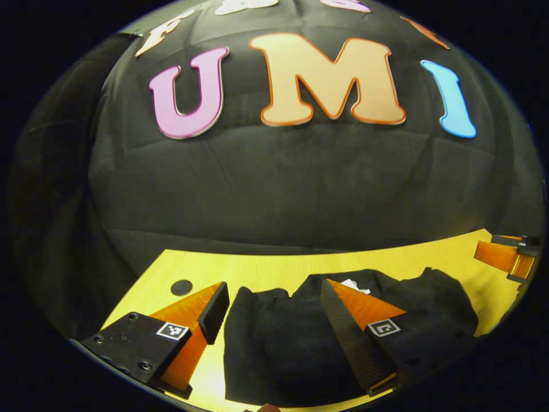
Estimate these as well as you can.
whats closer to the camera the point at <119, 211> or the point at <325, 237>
The point at <325, 237>.

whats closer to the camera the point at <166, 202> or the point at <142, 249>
The point at <166, 202>.

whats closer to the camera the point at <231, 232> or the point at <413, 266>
The point at <413, 266>.

